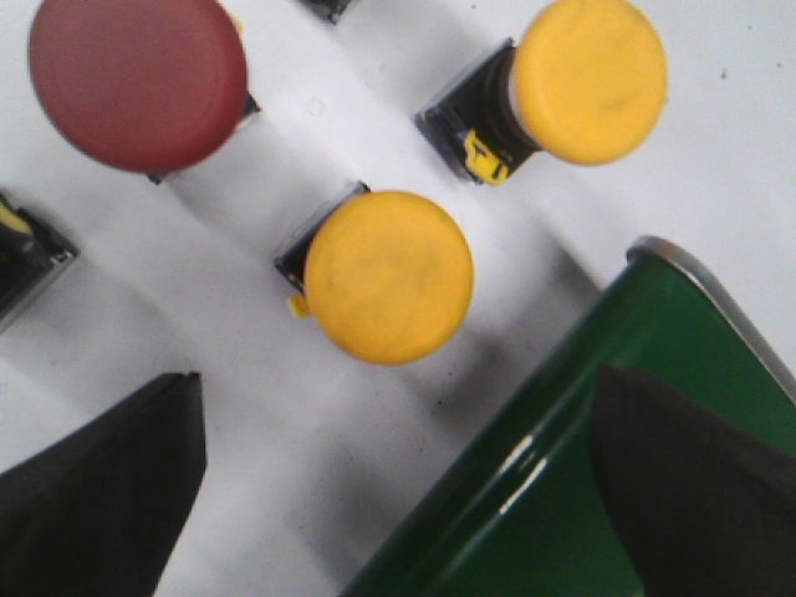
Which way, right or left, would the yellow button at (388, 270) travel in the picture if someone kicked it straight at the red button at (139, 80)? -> left
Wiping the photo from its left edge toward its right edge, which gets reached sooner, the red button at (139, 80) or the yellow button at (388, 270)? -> the red button
